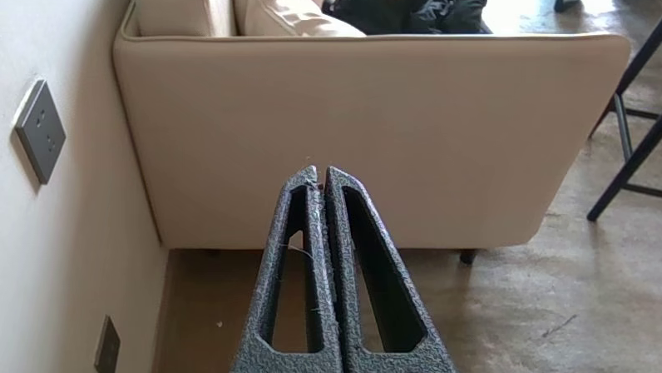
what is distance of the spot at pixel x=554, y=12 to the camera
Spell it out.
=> eight feet
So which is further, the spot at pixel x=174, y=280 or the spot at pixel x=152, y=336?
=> the spot at pixel x=174, y=280
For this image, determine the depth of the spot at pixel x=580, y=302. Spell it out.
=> four feet
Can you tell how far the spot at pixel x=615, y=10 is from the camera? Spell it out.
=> eight feet
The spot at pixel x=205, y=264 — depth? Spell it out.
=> four feet
